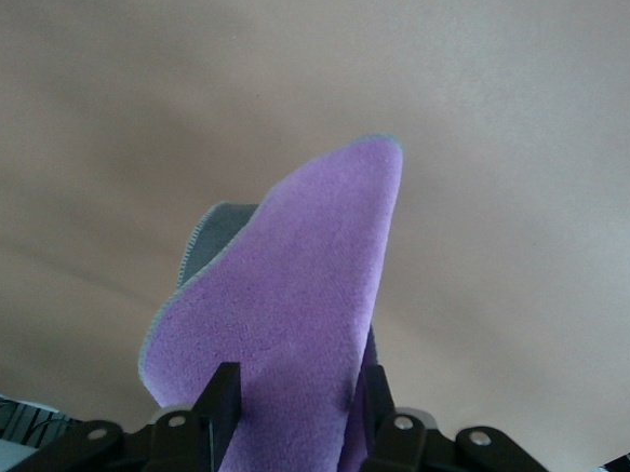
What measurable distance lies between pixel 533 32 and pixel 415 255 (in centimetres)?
31.0

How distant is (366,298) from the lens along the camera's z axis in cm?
16.3

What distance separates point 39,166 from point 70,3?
18.1cm

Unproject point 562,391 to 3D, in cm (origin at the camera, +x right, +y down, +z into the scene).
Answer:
(53.2, 33.4, 87.0)

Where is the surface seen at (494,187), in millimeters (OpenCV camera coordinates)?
(241, -65, 554)

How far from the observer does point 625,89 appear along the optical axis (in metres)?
0.489

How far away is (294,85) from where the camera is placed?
45.4 cm

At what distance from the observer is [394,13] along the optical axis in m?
0.422

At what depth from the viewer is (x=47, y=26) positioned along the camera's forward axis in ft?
1.314

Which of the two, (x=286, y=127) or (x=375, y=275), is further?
(x=286, y=127)

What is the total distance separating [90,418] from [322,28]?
0.747m

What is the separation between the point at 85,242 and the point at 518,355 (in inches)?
29.62

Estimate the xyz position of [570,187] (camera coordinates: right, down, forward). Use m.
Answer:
(0.353, -0.067, 0.566)

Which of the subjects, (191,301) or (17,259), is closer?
(191,301)

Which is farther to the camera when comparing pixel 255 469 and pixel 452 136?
pixel 452 136

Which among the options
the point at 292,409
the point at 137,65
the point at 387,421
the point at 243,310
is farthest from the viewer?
the point at 137,65

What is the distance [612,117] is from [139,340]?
0.724 m

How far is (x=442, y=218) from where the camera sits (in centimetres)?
57.5

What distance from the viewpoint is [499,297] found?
67.9cm

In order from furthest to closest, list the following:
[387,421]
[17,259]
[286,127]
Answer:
[17,259]
[286,127]
[387,421]

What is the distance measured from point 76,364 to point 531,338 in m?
0.779

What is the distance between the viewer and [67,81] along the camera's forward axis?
1.407ft

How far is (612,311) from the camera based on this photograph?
2.399ft
